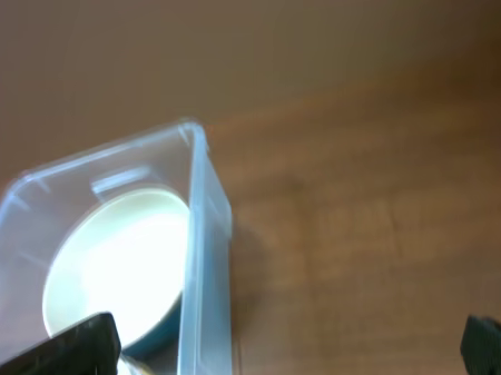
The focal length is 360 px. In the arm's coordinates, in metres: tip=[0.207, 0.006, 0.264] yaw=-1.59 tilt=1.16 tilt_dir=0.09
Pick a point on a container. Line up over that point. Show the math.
Container: pixel (160, 160)
Going straight down, the gripper lands: below the picture
Gap right in the picture ≈ -0.236 m
Gap up in the picture ≈ 0.311 m
Picture right, in the arm's axes = (cos(yaw), sin(yaw)) = (cos(-1.59), sin(-1.59)) = (-0.019, -1.000)
Picture up, in the arm's axes = (-sin(yaw), cos(yaw)) = (1.000, -0.019)
Move = gap right × picture right + gap up × picture up = -0.236 × (-0.019, -1.000) + 0.311 × (1.000, -0.019) = (0.315, 0.230) m
Goal = tip + move = (0.207, 0.006) + (0.315, 0.230) = (0.522, 0.236) m
Distance to move = √(0.315² + 0.230²) = 0.390 m
Already lined up (within 0.02 m)? 0.390 ≥ 0.02, so no
